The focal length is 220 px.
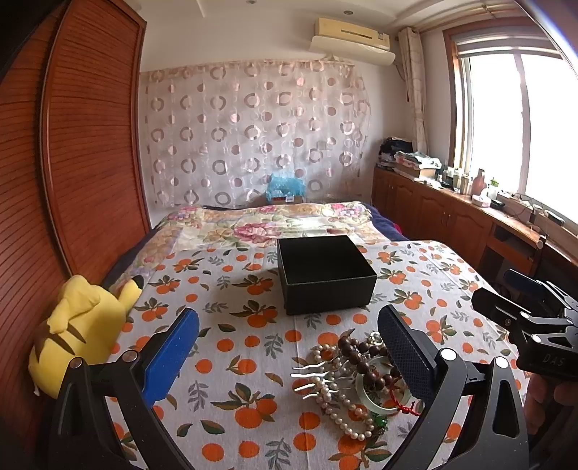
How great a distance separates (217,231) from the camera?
4.079 ft

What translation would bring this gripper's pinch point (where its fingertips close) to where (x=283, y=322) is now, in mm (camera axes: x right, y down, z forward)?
(-7, 68, 157)

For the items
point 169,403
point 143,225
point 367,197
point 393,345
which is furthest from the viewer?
point 367,197

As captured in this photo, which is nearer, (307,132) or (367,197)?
(307,132)

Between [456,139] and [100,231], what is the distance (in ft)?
8.41

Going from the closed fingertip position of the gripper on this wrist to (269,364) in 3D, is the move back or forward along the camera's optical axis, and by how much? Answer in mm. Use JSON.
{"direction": "forward", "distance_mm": 97}

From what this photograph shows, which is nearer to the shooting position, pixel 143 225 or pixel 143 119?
pixel 143 225

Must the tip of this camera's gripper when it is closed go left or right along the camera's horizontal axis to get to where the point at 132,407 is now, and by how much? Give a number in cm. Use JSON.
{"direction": "left", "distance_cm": 4.3}

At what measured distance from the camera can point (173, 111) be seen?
63.52 inches

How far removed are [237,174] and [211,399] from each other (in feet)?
6.79

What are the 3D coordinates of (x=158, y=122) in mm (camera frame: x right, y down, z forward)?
(-1249, -1185, 1623)

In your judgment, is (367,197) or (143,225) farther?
(367,197)

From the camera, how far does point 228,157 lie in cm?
193.6

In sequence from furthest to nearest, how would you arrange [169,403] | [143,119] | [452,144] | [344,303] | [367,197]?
[367,197] > [143,119] > [452,144] > [344,303] > [169,403]

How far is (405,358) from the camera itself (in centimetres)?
7.3

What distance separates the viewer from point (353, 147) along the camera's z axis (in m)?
2.03

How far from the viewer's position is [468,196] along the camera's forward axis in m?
1.24

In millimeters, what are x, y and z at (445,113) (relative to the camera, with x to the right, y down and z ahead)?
(1451, -1229, 1395)

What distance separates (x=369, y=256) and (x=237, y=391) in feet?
1.15

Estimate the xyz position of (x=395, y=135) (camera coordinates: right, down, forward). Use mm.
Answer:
(1171, -1210, 2018)

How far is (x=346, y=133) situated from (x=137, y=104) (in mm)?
1843

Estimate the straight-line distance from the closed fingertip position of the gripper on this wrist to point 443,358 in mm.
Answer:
92

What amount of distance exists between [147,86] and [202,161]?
1051 millimetres

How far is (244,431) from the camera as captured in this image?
0.15 metres

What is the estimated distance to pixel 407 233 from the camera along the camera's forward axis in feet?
5.78

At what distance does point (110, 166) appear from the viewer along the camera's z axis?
750 millimetres

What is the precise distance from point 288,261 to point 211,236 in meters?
0.90
